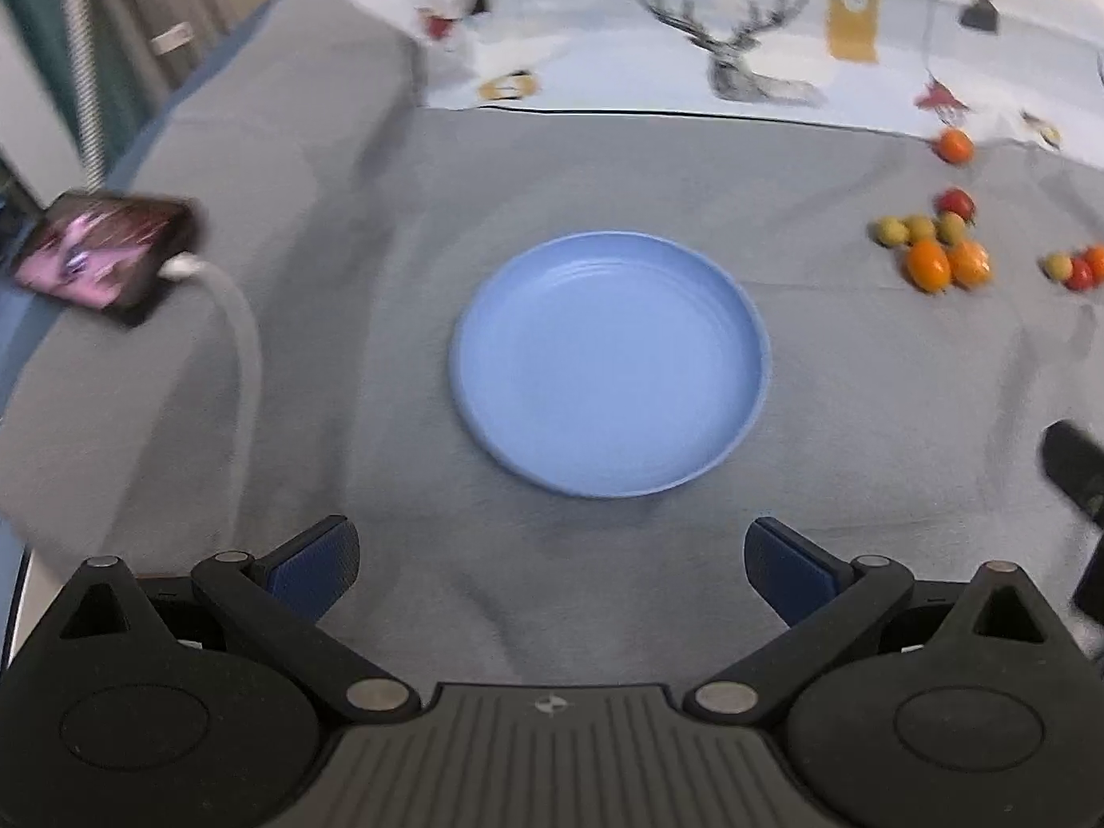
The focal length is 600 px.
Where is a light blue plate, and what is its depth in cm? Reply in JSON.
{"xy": [608, 364], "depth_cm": 38.0}
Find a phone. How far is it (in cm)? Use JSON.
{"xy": [105, 256], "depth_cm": 25.4}
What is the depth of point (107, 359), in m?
0.24
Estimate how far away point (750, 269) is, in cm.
41.7
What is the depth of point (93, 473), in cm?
21.3
